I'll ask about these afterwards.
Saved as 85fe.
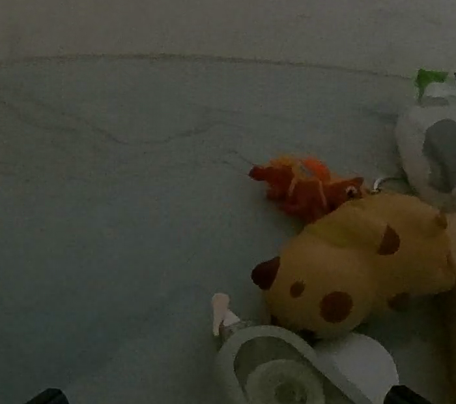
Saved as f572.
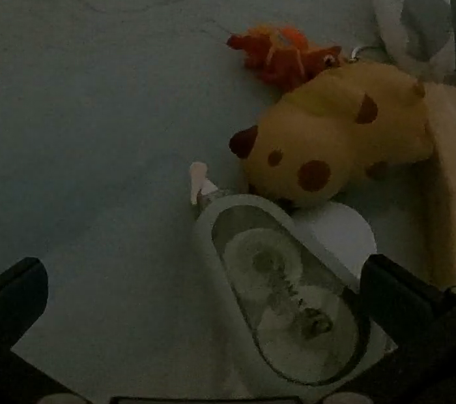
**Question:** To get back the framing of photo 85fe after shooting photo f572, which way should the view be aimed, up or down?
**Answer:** up

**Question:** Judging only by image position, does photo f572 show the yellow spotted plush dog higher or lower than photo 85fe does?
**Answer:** higher

